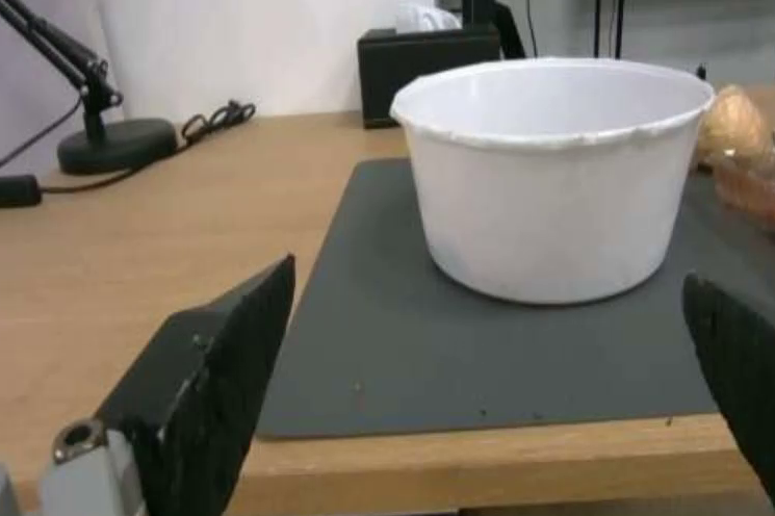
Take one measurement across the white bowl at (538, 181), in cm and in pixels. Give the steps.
True size ≈ 17.6 cm
Endpoints: (415, 181), (683, 181)
Size in the image = 683 - 415 = 268 px
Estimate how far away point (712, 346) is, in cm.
11.1
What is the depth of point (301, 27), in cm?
81.0
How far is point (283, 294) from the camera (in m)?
0.121
